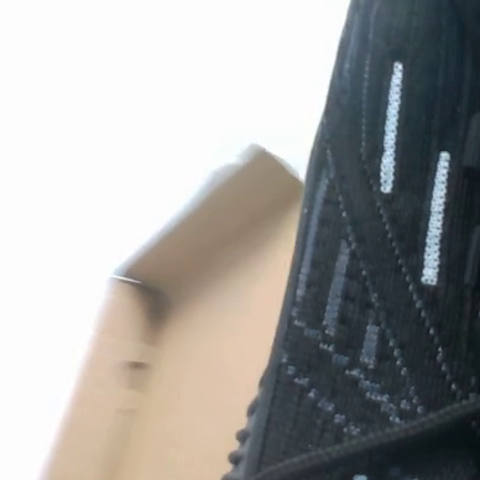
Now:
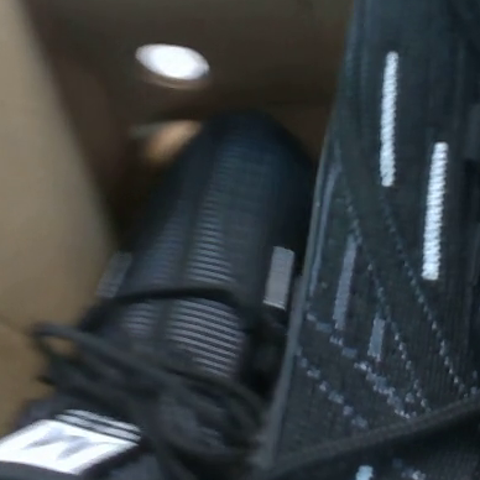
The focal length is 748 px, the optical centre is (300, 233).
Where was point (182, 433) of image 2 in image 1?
out of view
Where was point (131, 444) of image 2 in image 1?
out of view
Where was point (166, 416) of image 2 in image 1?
out of view
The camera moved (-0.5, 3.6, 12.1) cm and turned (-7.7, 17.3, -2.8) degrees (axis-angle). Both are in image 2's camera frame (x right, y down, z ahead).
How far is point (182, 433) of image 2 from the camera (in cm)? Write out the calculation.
Same point in image 1: out of view, so can't triangulate
Depth ≈ 21.5 cm
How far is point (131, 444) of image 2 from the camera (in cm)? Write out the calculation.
Same point in image 1: out of view, so can't triangulate
Depth ≈ 20.1 cm
